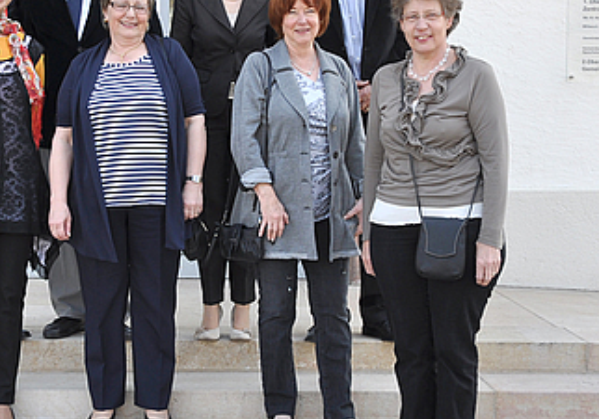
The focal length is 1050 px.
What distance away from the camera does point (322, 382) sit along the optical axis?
399 cm

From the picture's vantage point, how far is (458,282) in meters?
3.59

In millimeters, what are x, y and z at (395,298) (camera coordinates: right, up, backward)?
(328, -307, -3701)

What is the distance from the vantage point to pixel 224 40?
4.30 metres

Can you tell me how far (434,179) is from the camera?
11.7 feet

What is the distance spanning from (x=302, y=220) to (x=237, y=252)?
274mm

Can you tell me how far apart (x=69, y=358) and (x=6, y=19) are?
1.48 meters

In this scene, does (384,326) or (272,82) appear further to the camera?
(384,326)

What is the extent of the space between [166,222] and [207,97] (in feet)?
2.34

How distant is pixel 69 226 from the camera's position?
382 cm

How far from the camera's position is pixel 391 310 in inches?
147

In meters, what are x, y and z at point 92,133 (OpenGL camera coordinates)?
(-0.76, 0.28, -3.78)

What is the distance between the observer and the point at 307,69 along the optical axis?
395cm

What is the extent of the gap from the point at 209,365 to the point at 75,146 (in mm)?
1230

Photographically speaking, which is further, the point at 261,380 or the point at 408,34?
the point at 261,380

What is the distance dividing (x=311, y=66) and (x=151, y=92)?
619 mm

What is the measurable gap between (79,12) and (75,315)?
1.33 metres

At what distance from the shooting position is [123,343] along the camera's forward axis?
3.91 metres

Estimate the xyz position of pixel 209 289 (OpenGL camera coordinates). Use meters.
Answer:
(-0.39, -0.34, -4.53)

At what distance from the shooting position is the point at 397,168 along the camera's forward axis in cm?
366

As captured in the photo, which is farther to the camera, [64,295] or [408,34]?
[64,295]
